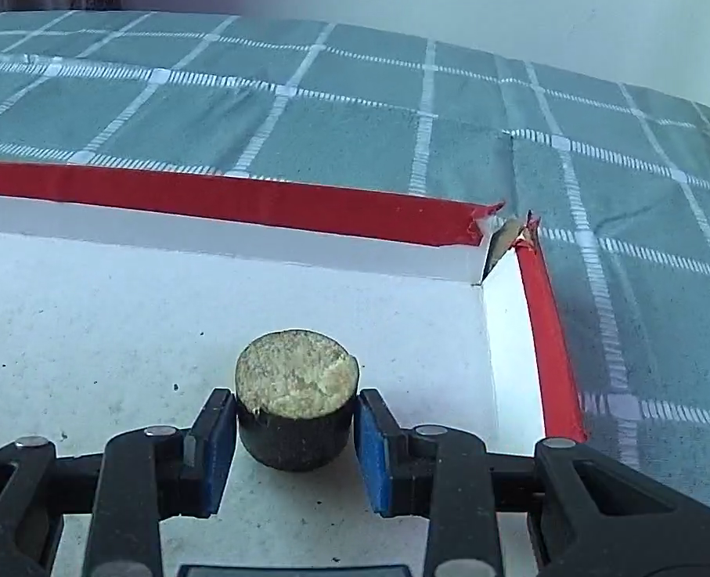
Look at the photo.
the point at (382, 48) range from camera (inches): 17.8
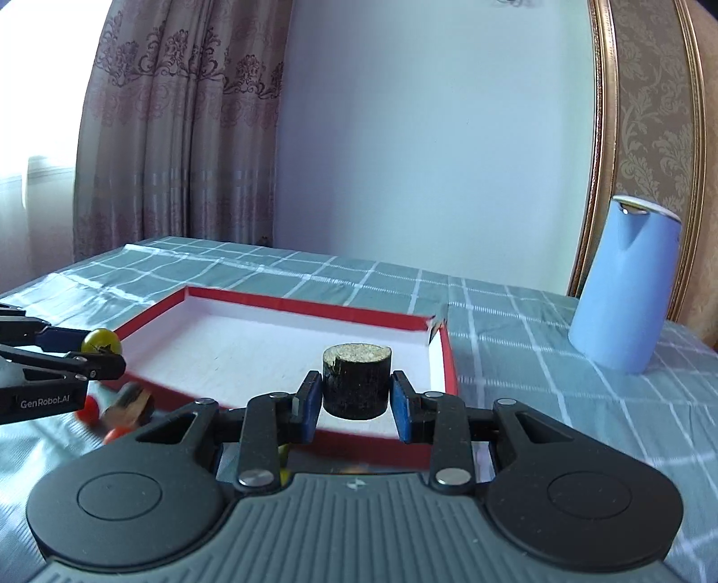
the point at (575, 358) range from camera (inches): 14.7
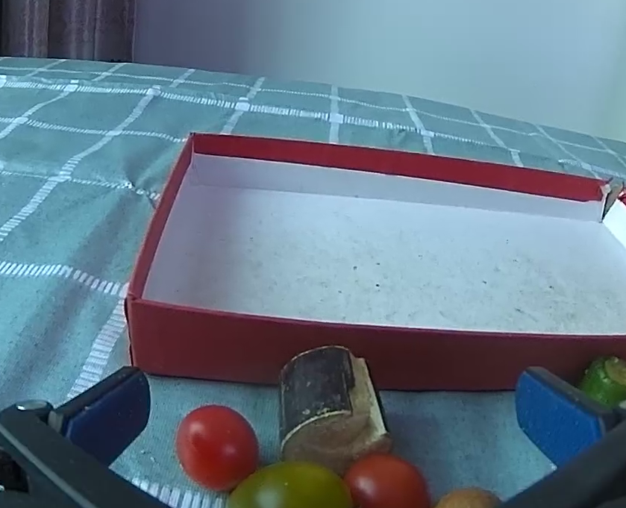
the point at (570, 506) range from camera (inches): 2.5
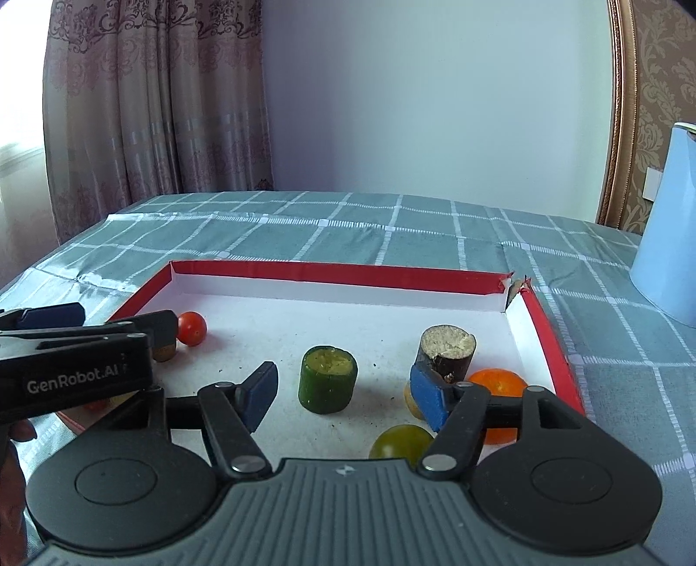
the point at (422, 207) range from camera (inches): 19.4
